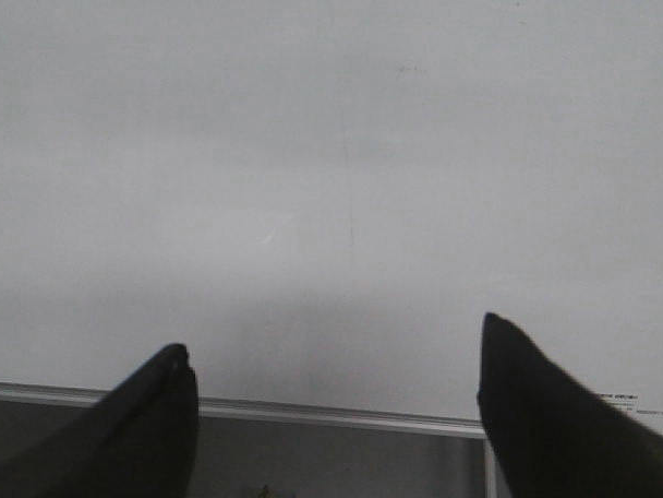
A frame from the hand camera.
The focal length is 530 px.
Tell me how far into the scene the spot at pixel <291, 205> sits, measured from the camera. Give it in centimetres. 28.9 cm
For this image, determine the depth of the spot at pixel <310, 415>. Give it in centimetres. 36.9 cm
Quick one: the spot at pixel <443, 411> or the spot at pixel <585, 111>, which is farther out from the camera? The spot at pixel <443, 411>
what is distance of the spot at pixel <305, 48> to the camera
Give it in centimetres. 24.2 cm
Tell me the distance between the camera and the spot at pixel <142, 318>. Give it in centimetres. 34.1 cm
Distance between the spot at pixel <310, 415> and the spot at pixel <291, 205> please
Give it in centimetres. 15.9 cm
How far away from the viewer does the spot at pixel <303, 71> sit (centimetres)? 24.8 cm
